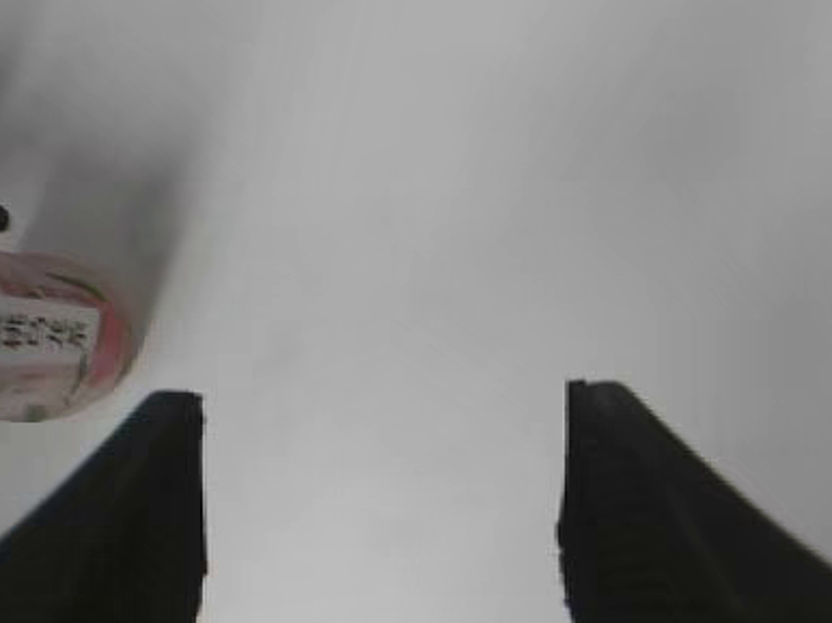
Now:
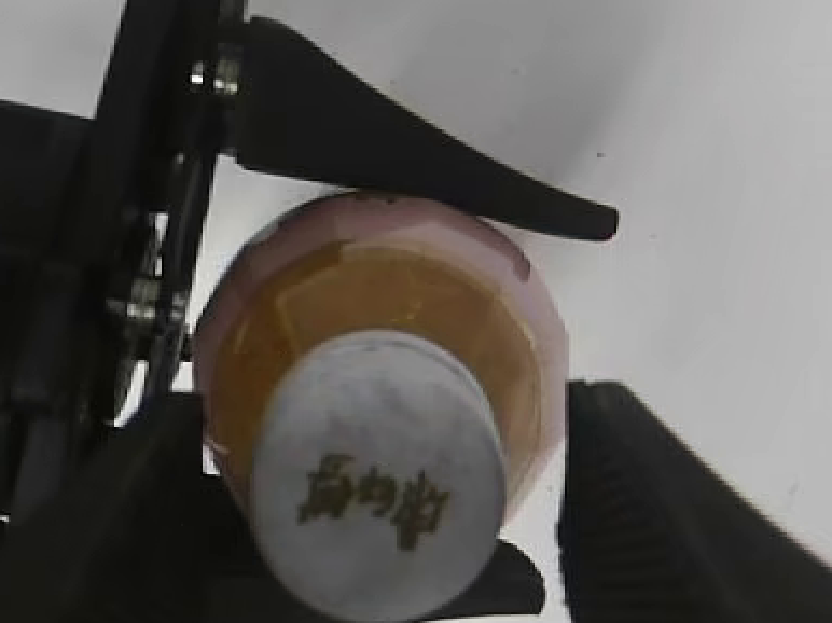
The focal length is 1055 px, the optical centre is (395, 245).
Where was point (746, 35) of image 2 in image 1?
[278, 120]
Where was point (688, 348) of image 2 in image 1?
[284, 355]
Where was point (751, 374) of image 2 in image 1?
[334, 366]
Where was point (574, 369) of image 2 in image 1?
[204, 388]
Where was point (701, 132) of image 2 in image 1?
[261, 193]
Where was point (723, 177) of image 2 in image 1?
[283, 223]
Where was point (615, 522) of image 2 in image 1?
on the gripper
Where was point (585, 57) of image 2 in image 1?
[169, 156]
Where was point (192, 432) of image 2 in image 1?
on the gripper
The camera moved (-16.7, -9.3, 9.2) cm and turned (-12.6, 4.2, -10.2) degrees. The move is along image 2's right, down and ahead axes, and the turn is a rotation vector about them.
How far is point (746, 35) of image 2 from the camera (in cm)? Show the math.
In image 1: (278, 120)
Lens distortion: small
Corrected for the turn = (278, 120) rotated by (12.6, -4.2, 10.2) degrees = (238, -155)
Disparity in x = 238 - 746 = -508 px
Pixels from centre = 238 - 395 = -157 px
Depth = (focal length * move right - pixels from centre * move ahead) / disparity = (1055 * (-16.7) - (-157) * 9.2) / (-508) = (-17618.5 - (-1444.4)) / (-508) = -16174.1 / (-508) = 31.8 cm
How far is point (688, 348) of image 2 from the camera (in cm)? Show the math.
In image 1: (284, 355)
Lens distortion: small
Corrected for the turn = (284, 355) rotated by (12.6, -4.2, 10.2) degrees = (207, 94)
Disparity in x = 207 - 688 = -481 px
Pixels from centre = 207 - 395 = -188 px
Depth = (focal length * move right - pixels from centre * move ahead) / disparity = (1055 * (-16.7) - (-188) * 9.2) / (-481) = (-17618.5 - (-1729.6)) / (-481) = -15888.9 / (-481) = 33.0 cm
